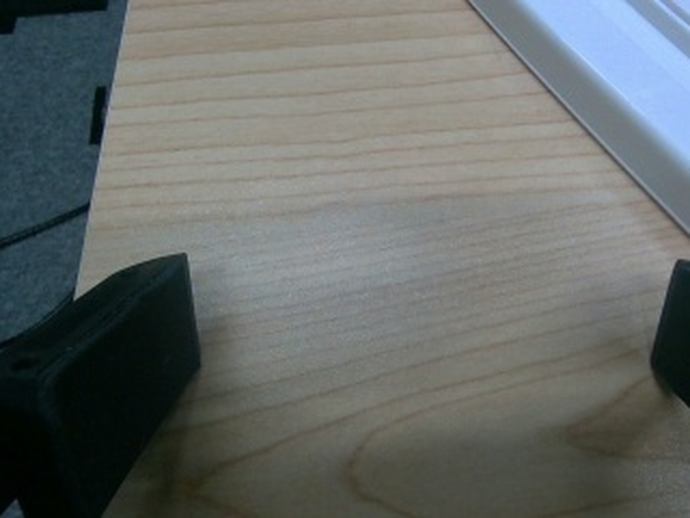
Question: Determine whether point (3,270) or point (520,370) is closer to the camera.
Answer: Point (520,370)

Question: Which sits closer to the camera, point (315,96) or point (259,311), in this frame?
Answer: Point (259,311)

Question: For this image, determine the depth of point (557,361). Answer in centimeters.
Answer: About 9.3 centimeters

Question: Give an estimate of the distance between point (315,96) and point (3,270). Answer in centimeters.
Answer: About 82.3 centimeters

Question: distance from camera to point (518,469), in centimeters?
Answer: About 8.6 centimeters

Question: Along the viewing direction, how far away is point (667,352), in centimeters?
Answer: About 8.4 centimeters

Question: In three-dimensional space, how far apart are point (259,311) and point (667,352), in centimeters?
Answer: About 8.2 centimeters

Question: Taking depth into account, what's the distance between point (520,370) and point (557,361), in centimeters?
Answer: About 0.8 centimeters

